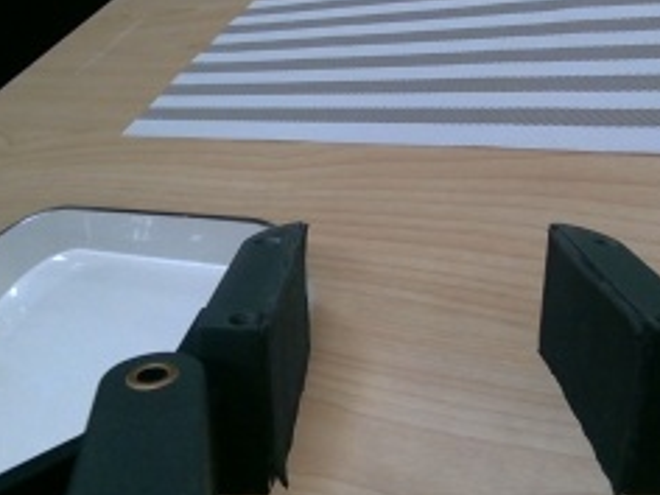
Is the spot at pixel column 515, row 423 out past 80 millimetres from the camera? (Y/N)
Y.
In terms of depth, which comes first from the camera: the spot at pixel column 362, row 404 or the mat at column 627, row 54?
That would be the spot at pixel column 362, row 404.
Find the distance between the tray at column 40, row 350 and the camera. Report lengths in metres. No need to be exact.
The depth is 0.24 metres.
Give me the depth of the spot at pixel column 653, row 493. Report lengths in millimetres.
About 76 millimetres.
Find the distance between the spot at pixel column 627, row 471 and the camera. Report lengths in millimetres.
The depth is 76 millimetres.
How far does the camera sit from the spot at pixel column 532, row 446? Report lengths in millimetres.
The depth is 151 millimetres.
